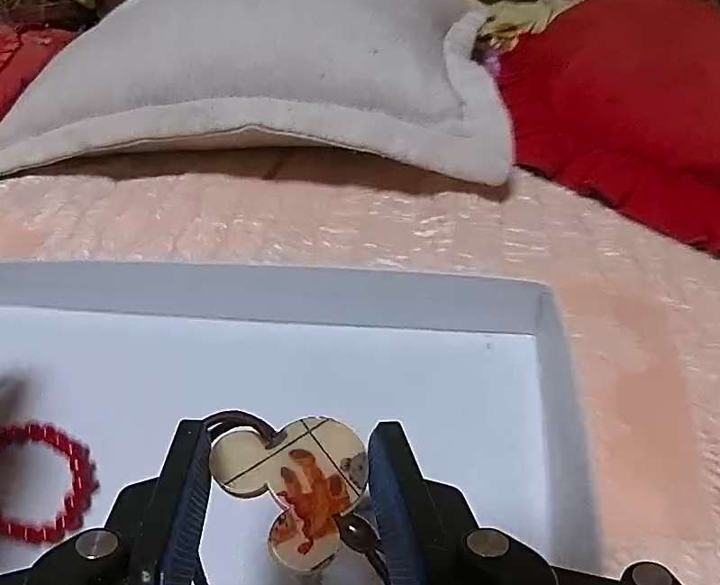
### Ranking point <524, 365> and point <59, 34> by distance from the camera, which comes out farther?
point <59, 34>

### Which object, point <3, 84> or point <637, 76>, has more distance to the camera?
point <3, 84>

### How far away does point <524, 152> sit from the point where this was shot? [centimetres]
36.4 centimeters

### What is the distance between the camera and point <149, 183>? [centimetres]
37.3 centimeters

### Camera distance of point <48, 154>? [centimetres]
36.6 centimeters

